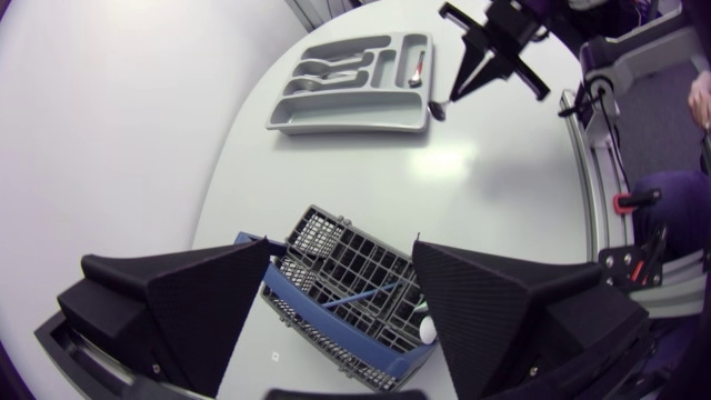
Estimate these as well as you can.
Operator: Depth comparison between the point at [294, 150] and the basket at [344, 278]: which is farther? Answer in a sentence.
Robot: Ranking the point at [294, 150] and the basket at [344, 278] by depth, the farther comes out as the point at [294, 150].
Operator: Taking depth into account, what's the distance between the point at [182, 152] and the basket at [344, 278]? Use inches. Answer in a sentence.
Robot: A string stretched from the point at [182, 152] to the basket at [344, 278] would measure 24.2 inches.
Operator: Am I right that the point at [182, 152] is closer to the camera than the point at [262, 338], or not?
Robot: no
